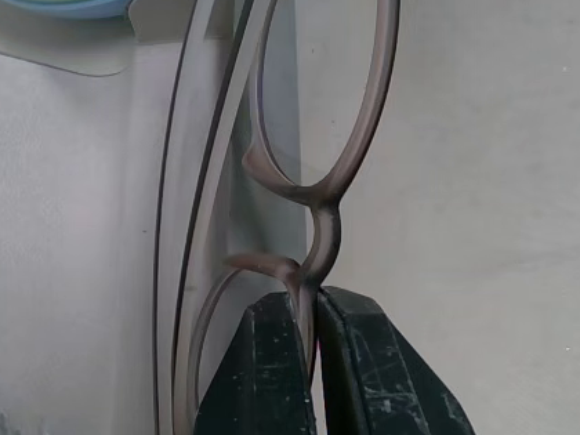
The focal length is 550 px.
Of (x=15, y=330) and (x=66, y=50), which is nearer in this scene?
(x=15, y=330)

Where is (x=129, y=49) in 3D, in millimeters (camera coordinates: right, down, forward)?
(-59, -62, 198)

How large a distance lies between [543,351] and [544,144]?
2.25 inches

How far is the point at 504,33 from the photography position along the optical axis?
0.171 m

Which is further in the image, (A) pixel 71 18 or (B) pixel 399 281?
(A) pixel 71 18

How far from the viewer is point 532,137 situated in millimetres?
159

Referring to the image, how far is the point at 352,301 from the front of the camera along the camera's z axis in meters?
0.091

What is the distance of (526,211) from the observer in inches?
6.01

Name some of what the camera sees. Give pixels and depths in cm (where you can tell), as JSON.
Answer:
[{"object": "thin dark wire-framed glasses", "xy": [332, 75]}, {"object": "open grey felt case", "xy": [35, 282], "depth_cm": 16.5}]

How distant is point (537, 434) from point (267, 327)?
0.294 feet

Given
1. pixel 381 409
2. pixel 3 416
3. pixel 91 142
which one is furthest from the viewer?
pixel 91 142

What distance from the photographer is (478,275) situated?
5.89 inches

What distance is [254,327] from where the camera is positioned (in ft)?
0.272

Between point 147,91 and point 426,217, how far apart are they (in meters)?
0.102

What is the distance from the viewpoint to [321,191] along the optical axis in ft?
0.413

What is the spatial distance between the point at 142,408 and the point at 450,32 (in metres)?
0.147

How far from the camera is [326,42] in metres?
0.183

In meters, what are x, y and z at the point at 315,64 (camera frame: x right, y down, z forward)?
(0.008, -0.050, 0.181)
